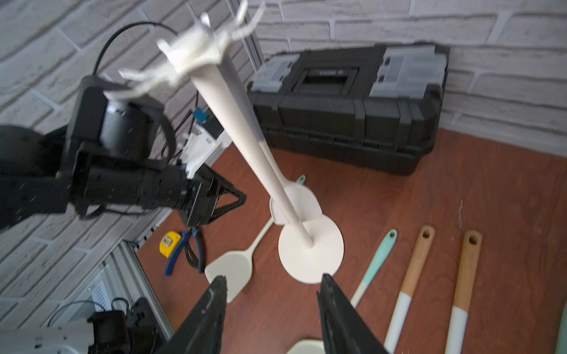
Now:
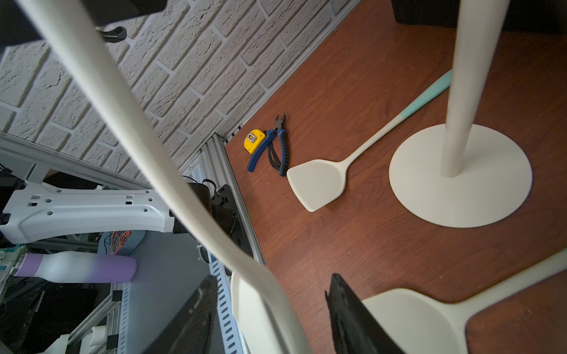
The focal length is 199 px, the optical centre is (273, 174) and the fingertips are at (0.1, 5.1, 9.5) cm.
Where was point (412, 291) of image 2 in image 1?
[306, 339]
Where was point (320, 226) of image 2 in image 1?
[239, 311]
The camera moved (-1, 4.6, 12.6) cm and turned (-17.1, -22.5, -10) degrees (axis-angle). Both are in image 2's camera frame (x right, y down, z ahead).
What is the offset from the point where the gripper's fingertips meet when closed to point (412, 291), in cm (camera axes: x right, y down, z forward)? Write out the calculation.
Same point in image 1: (306, 339)
Lens distortion: small
With the camera's turn undone = (306, 339) rotated by (17.1, 22.5, 10) degrees = (357, 278)
Disparity in x = 357 - 412 = -55 px
Pixels from centre = 357 - 273 = 84 px
Depth = (focal length * move right - pixels from centre * move ahead) / disparity = (199 * (-1) - 84 * 12.6) / (-55) = (-199 - 1058.4) / (-55) = -1257.4 / (-55) = 22.9 cm
Right of the camera ≈ 16.1 cm
Down from the camera ≈ 12.6 cm
From the fingertips = (right, down, depth) - fingertips = (16.1, 12.6, 22.9) - (0.1, 5.1, 9.5) = (16.0, 7.5, 13.4) cm
Between the fingers? no
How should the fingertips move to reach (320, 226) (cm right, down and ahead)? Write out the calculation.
Same point in image 1: (239, 311)
Lens distortion: small, but non-square pixels can throw off triangulation
Depth ≈ 34.2 cm
Right of the camera ≈ 8.1 cm
Down from the camera ≈ 8.4 cm
From the fingertips = (right, down, depth) - fingertips = (8.1, 8.4, 34.2) - (0.1, 5.1, 9.5) = (8.0, 3.3, 24.7) cm
Between the fingers? no
